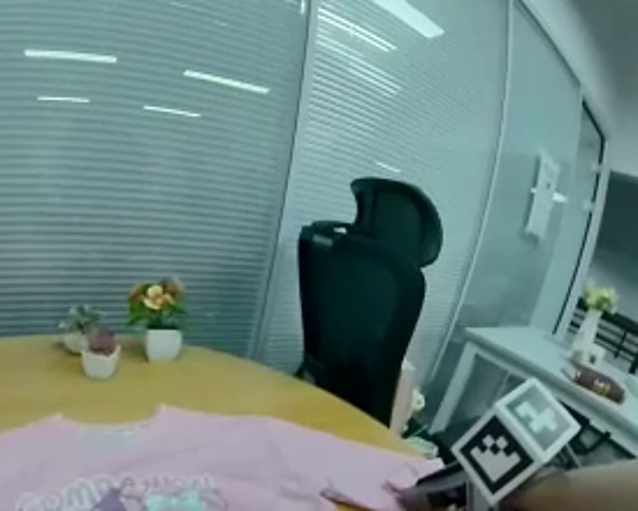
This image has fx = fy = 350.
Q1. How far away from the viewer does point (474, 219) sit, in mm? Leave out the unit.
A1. 1746

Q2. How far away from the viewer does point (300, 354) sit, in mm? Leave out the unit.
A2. 1254

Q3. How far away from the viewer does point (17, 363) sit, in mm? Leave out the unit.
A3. 413

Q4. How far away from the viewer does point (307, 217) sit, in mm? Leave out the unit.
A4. 1140

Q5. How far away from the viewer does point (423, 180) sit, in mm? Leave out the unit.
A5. 1453

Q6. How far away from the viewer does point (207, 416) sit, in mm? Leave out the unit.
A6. 432

